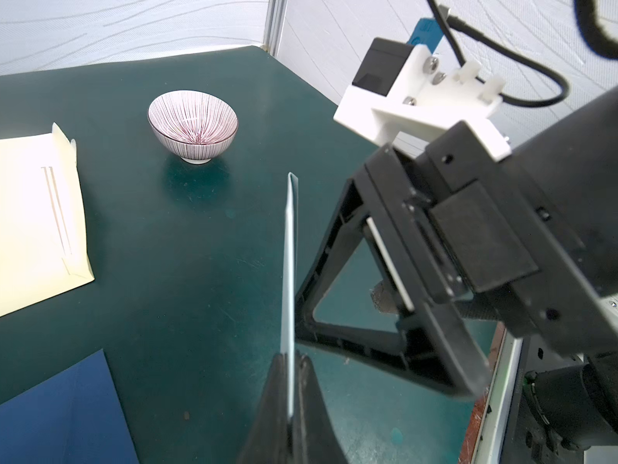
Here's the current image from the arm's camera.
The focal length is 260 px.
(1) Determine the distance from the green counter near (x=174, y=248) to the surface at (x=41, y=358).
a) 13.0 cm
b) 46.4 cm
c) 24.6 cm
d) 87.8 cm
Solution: a)
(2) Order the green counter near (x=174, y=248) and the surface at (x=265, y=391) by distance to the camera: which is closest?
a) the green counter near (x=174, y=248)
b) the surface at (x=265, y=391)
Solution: b)
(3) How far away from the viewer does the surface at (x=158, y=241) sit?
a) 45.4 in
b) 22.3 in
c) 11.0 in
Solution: c)
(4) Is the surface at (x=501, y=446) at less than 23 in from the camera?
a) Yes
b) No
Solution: a)
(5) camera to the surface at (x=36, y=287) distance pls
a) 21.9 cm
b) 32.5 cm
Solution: a)
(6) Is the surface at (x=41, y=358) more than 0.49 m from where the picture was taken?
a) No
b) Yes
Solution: a)
